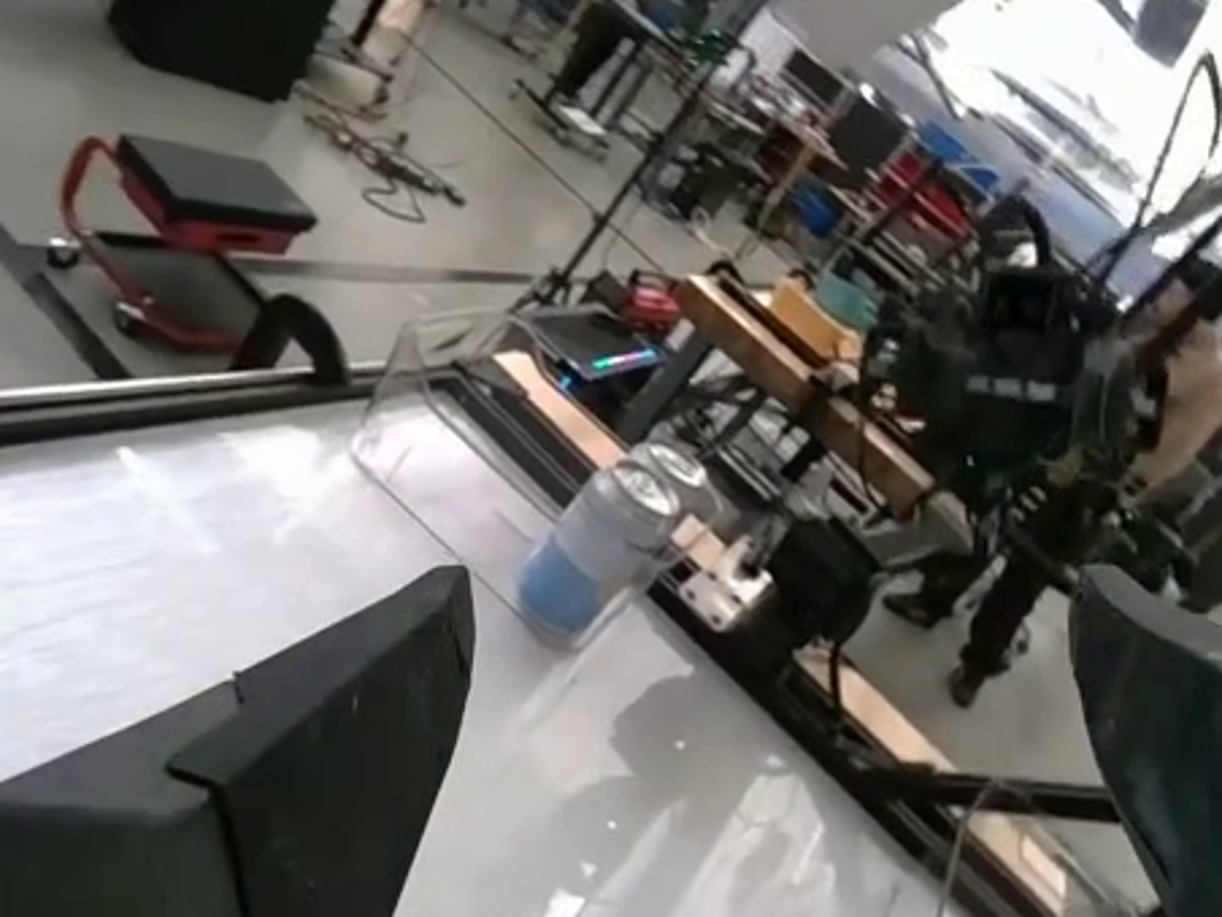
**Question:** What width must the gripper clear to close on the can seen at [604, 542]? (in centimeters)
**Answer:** about 7.3 centimeters

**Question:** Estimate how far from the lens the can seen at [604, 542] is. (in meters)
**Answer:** about 0.588 meters

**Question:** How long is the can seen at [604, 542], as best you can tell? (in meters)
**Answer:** about 0.139 meters

